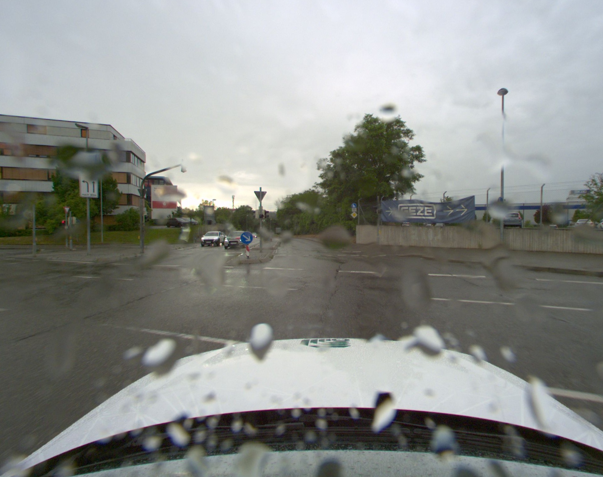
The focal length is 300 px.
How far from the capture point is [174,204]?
7953cm

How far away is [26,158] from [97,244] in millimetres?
19640

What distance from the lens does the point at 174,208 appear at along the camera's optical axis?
79.5 m

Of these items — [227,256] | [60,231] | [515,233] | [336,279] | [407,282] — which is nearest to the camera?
[407,282]

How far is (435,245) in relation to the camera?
18.1 meters

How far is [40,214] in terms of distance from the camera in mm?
36010

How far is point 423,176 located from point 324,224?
76.1ft

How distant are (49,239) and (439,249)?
39254 millimetres

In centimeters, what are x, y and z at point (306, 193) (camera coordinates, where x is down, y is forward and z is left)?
(-1173, 7923, -158)

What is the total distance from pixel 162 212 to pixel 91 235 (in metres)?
43.1

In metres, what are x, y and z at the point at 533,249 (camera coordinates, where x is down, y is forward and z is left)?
(0.51, 13.66, -11.10)

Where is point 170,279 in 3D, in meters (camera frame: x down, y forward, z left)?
(1.26, 9.94, 4.11)

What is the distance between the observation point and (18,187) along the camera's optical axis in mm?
42997

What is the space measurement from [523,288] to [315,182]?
38.5 m

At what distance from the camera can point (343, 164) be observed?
27643 millimetres

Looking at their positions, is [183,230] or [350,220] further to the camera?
[183,230]

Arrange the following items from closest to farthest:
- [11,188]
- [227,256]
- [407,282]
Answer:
[407,282] → [227,256] → [11,188]

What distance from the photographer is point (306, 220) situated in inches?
2576

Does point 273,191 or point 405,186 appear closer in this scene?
point 273,191

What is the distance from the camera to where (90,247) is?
3391 centimetres

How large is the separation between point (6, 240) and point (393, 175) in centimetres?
4039

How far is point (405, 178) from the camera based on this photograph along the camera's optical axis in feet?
81.5
